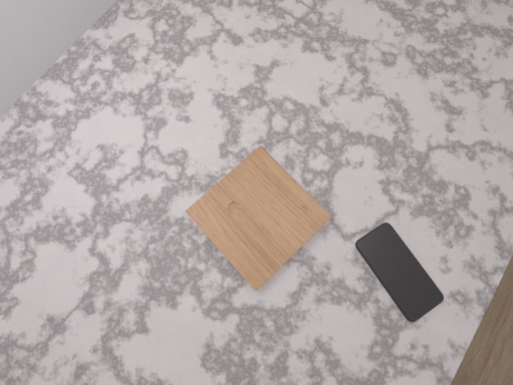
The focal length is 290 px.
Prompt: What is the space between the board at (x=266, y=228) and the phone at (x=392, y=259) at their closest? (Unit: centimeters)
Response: 5.9 centimeters

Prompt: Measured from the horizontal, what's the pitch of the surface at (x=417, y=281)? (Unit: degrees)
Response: 0 degrees

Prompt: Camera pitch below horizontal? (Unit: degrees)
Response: 76 degrees

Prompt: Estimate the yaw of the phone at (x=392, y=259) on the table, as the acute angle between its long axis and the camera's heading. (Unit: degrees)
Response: 30 degrees

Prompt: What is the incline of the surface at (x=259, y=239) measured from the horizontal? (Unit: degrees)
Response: 1 degree

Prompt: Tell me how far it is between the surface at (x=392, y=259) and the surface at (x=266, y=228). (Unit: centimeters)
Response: 22.2 centimeters

